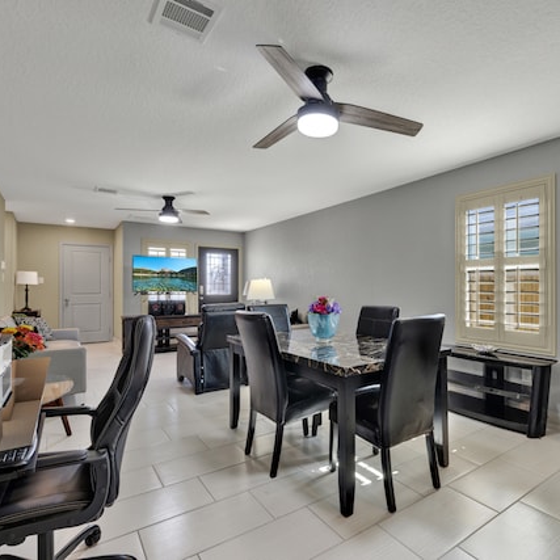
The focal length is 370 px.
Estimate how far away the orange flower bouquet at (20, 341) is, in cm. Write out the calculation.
Opposite edges: (12, 352), (44, 338)
True span ≈ 25.1 cm
Span in the image = √((44 − 12)² + (352 − 338)²) = 35 px
Depth = focal length × true span / span in the image = 370 × 25.1 / 35 = 265.3 cm
